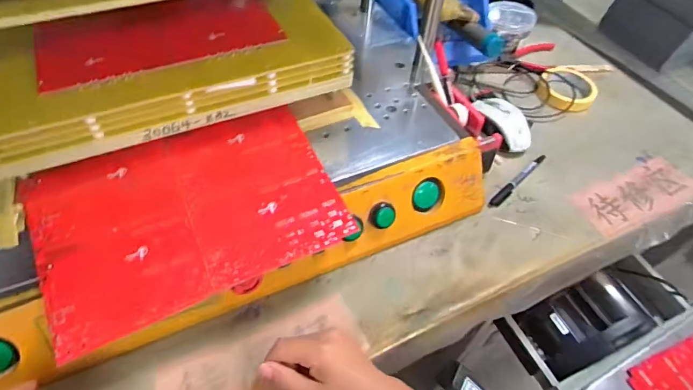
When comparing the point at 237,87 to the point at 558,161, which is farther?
the point at 558,161

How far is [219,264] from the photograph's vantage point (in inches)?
15.96

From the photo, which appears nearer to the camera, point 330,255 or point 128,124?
point 128,124

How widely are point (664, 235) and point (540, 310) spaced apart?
19.3 cm

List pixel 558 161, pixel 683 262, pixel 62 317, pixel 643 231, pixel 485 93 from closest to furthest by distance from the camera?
pixel 62 317 → pixel 643 231 → pixel 558 161 → pixel 485 93 → pixel 683 262

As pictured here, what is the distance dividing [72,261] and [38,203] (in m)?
0.081

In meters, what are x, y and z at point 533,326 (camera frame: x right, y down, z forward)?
(0.281, 0.197, 0.639)

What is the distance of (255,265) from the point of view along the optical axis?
1.347 feet

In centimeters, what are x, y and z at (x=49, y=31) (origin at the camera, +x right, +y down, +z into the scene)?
(-31.3, -17.2, 44.8)

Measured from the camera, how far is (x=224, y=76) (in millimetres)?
468

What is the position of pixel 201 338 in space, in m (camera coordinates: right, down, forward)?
(-0.156, 0.154, 0.456)

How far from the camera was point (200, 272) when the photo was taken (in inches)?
15.69

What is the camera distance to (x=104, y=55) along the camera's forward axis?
461mm

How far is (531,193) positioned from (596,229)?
9.3 centimetres

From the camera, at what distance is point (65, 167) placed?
17.71 inches

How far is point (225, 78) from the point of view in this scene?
0.468 m

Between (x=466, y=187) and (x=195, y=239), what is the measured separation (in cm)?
33.0

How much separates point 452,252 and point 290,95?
278 mm

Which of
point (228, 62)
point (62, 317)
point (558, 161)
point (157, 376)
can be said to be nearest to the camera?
point (62, 317)

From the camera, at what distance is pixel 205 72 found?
46.4cm

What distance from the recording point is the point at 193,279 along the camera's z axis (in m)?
0.395

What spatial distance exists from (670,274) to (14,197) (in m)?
1.810

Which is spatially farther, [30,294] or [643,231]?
[643,231]
